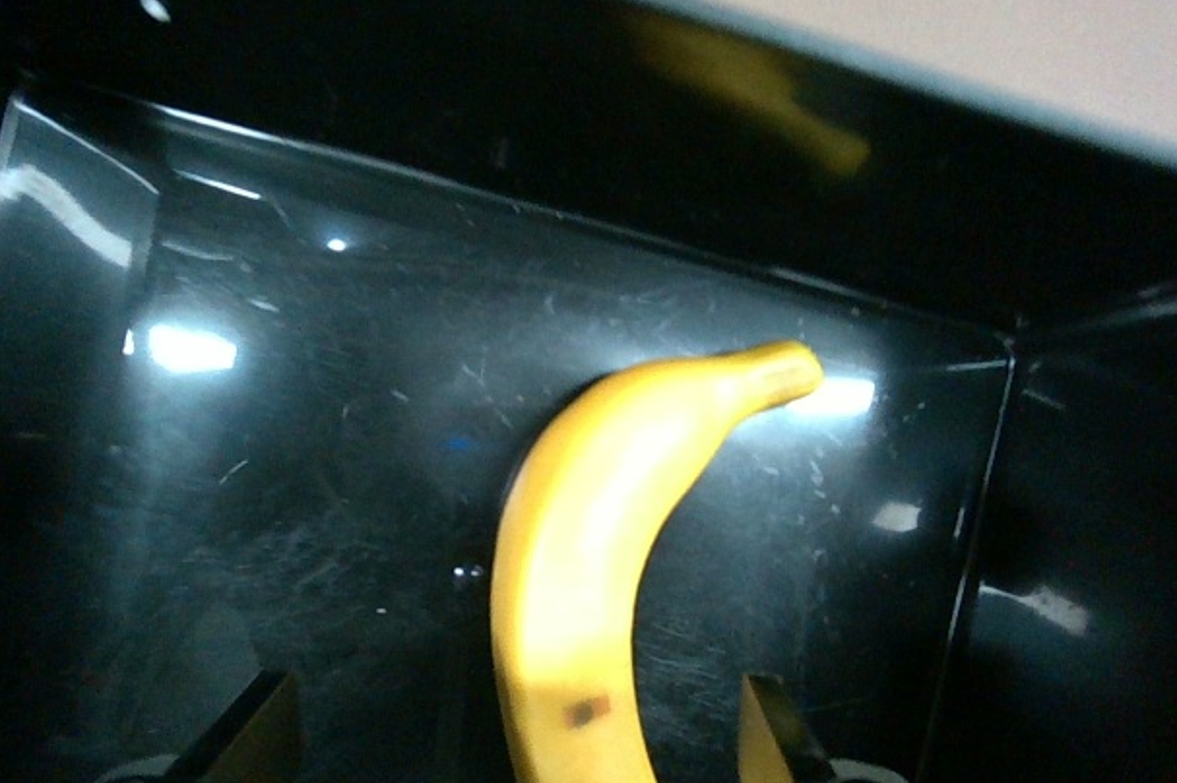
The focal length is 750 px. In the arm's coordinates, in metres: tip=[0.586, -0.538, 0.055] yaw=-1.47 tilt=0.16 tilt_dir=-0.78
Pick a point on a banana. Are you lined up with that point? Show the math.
Banana: at (613, 464)
Spot straight below the gripper: (516, 697)
Offset right in the image ≈ 0.025 m
Offset up in the image ≈ 0.055 m
Image right, in the arm's axes = (cos(yaw), sin(yaw)) = (cos(-1.47), sin(-1.47)) = (0.101, -0.995)
Image up, in the arm's axes = (-sin(yaw), cos(yaw)) = (0.995, 0.101)
Move = offset right × image right + offset up × image up = 0.025 × (0.101, -0.995) + 0.055 × (0.995, 0.101) = (0.057, -0.019) m
New position = tip + move = (0.586, -0.538) + (0.057, -0.019) = (0.643, -0.557) m
Distance to move = √(0.057² + (-0.019)²) = 0.060 m
Lined up (within 0.02 m)? 0.060 ≥ 0.02, so no
